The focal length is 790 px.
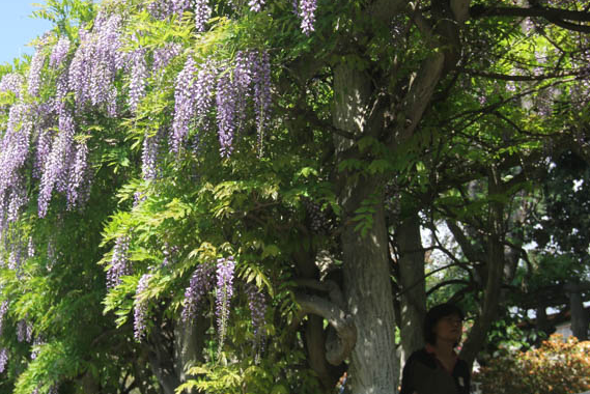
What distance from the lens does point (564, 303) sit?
12361 millimetres

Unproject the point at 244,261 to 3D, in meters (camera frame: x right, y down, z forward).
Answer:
(-0.32, 0.41, 5.00)

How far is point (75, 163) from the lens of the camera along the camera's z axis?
6.55 m

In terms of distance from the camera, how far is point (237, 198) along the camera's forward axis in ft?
15.9

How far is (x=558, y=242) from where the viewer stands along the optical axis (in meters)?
14.0

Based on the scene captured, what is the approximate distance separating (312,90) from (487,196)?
64.5 inches

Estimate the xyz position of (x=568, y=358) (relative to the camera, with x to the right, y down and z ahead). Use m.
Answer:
(2.33, 1.37, 6.97)

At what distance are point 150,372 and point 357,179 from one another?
4.71 metres

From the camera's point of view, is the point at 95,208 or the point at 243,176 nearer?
the point at 243,176

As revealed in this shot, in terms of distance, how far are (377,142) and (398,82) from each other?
70 centimetres

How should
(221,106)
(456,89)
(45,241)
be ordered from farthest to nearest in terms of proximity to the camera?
(45,241) > (456,89) > (221,106)

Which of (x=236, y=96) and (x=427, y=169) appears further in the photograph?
(x=427, y=169)

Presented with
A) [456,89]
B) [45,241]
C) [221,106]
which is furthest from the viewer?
[45,241]

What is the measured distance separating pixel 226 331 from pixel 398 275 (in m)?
2.31

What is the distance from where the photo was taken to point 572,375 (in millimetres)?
6803

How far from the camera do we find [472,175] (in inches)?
279

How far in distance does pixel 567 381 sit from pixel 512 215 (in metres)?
6.84

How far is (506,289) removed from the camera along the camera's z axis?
8.86 m

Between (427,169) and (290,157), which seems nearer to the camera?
(290,157)

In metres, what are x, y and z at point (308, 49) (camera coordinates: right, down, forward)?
(0.08, -0.89, 4.72)

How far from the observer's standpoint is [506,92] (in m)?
6.83

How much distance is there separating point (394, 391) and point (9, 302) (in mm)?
4746

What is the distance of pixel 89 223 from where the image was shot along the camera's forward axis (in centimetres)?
698
